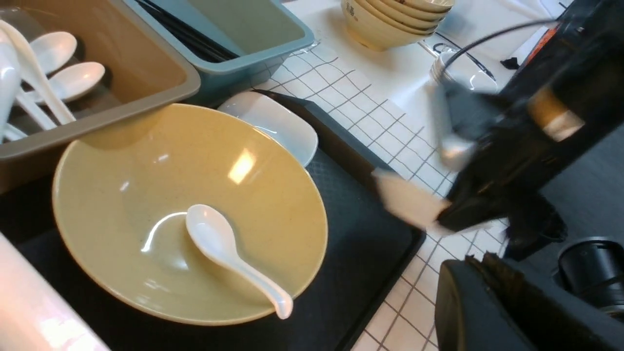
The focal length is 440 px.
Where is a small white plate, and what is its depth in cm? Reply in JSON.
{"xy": [250, 106], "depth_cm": 56.5}
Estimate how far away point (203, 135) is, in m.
0.437
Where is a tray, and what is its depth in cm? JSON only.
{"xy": [373, 245], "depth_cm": 53.2}
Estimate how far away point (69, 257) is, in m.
0.372
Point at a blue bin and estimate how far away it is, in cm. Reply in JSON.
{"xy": [252, 26], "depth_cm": 66.3}
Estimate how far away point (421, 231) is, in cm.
57.3
